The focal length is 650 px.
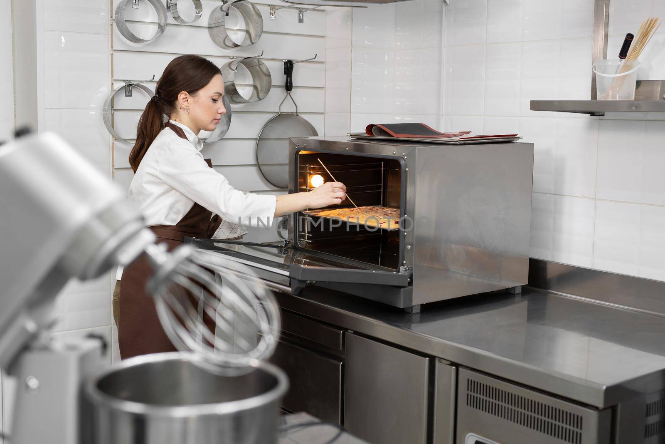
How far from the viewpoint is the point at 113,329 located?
244cm

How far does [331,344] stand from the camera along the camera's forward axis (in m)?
1.90

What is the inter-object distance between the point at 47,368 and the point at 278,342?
1.50m

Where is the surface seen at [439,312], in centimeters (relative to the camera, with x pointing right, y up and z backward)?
(31, -26, -185)

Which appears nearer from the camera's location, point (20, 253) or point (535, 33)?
point (20, 253)

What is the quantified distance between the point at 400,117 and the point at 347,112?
22cm

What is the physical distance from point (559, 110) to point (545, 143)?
0.34m

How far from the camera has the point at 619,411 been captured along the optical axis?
4.50ft

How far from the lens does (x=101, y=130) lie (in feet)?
7.61

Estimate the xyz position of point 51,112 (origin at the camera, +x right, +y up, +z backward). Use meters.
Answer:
(-0.97, 0.37, -2.23)

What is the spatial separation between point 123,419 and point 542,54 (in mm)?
1978

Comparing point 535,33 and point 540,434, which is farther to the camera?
point 535,33

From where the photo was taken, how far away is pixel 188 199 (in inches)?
79.9

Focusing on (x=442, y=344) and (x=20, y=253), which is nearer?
(x=20, y=253)

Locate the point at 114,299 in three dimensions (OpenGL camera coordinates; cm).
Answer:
(-78, -28, -232)

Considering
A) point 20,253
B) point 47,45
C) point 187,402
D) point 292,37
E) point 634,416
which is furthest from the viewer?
point 292,37

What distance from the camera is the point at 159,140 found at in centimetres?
198

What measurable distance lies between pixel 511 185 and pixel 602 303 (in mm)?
476

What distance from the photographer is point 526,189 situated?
1.98 m

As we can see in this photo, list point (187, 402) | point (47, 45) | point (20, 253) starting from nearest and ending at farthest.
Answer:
point (20, 253)
point (187, 402)
point (47, 45)

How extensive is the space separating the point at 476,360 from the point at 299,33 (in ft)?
5.53

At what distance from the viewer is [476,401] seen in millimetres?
1559

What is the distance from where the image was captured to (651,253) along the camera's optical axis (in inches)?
75.5
